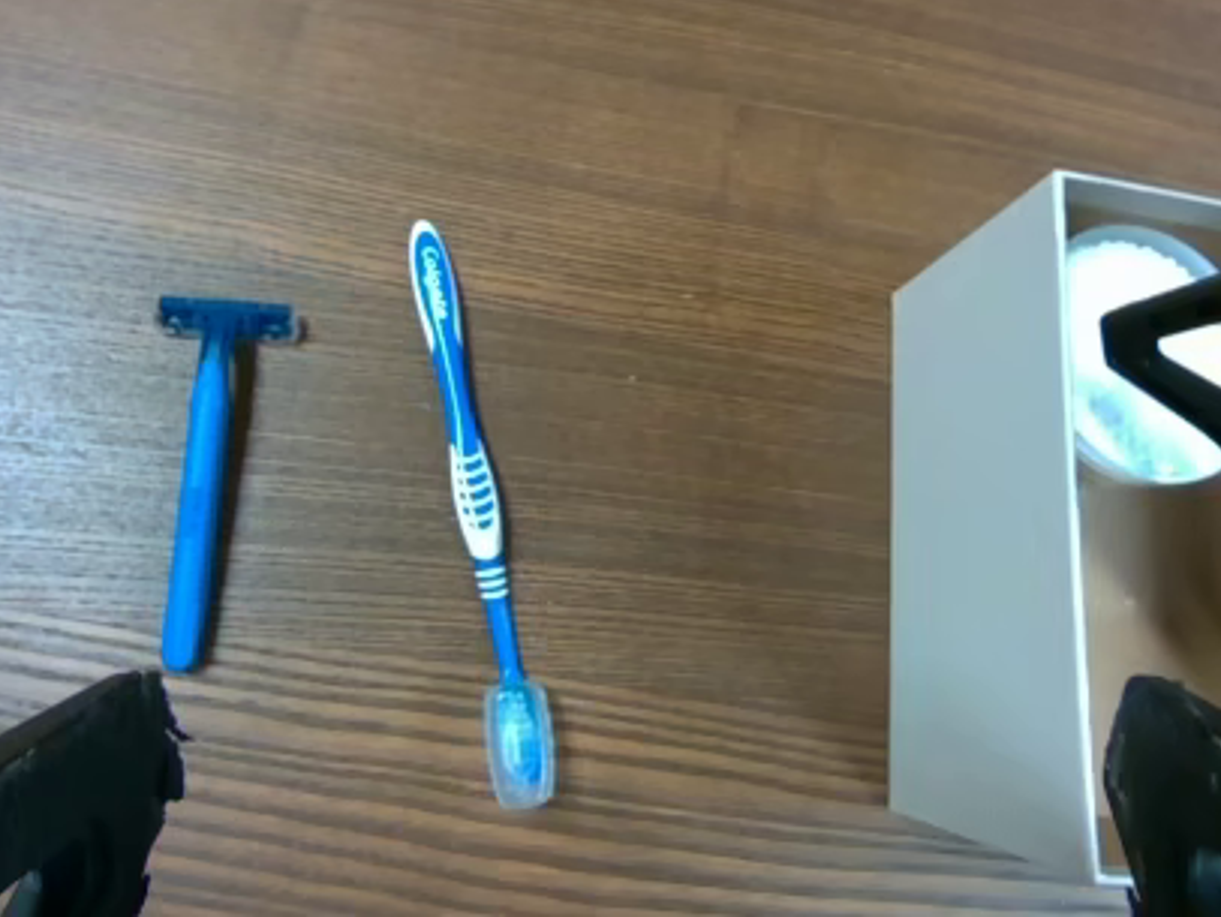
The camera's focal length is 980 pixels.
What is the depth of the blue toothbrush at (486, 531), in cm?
30.7
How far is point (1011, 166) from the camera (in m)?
0.40
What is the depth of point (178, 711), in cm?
28.3
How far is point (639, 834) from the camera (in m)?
0.30
